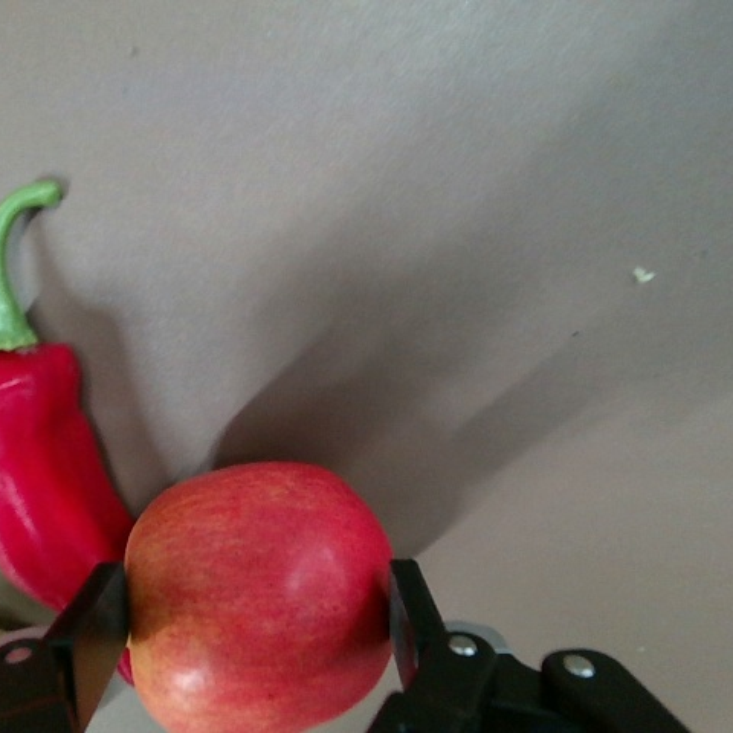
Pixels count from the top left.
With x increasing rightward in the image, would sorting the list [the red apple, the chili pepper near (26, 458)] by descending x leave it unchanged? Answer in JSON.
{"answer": "yes"}
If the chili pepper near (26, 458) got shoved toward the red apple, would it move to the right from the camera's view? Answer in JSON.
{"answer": "yes"}
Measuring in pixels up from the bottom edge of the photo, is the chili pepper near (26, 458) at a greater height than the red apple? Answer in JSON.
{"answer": "yes"}
